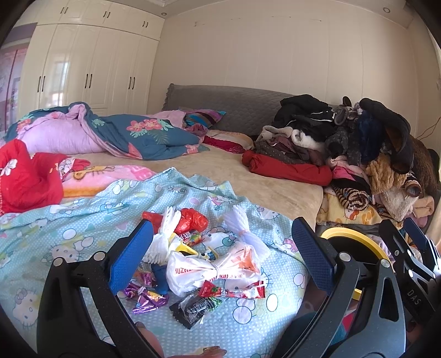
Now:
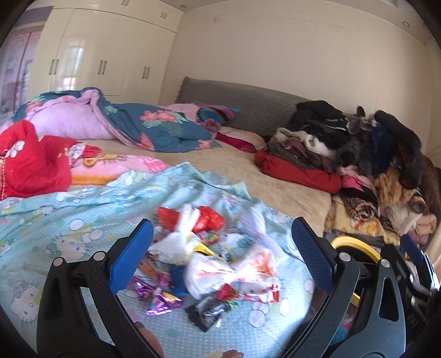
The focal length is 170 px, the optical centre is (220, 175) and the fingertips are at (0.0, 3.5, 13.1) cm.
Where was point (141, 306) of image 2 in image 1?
[129, 305]
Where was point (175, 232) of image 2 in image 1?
[158, 234]
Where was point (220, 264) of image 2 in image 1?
[200, 262]
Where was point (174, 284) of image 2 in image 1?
[157, 283]
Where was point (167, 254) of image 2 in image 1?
[150, 254]
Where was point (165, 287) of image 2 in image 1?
[149, 285]
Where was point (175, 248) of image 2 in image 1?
[157, 248]
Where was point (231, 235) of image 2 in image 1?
[215, 234]
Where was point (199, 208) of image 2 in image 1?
[182, 210]
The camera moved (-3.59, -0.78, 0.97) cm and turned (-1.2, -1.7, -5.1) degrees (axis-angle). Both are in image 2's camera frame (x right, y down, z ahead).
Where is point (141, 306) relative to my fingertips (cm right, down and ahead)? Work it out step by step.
In image 1: (129, 305)
Lens distortion: too large to triangulate
Depth ≈ 17.2 cm
Right of the camera ≈ -11.5 cm
Down from the camera ≈ 19.1 cm
From the fingertips = (right, down, depth) - fingertips = (-11.5, 19.1, 17.2) - (0.0, 3.5, 13.1) = (-11.5, 15.6, 4.1) cm
Between the fingers? no
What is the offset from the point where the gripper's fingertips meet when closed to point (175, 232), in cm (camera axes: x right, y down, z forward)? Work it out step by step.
In image 1: (158, 234)
Lens distortion: too large to triangulate
Depth ≈ 28.0 cm
Right of the camera ≈ -7.9 cm
Down from the camera ≈ 10.0 cm
From the fingertips = (right, down, depth) - fingertips = (-7.9, 10.0, 28.0) - (0.0, 3.5, 13.1) = (-7.9, 6.5, 14.9) cm
Between the fingers? no
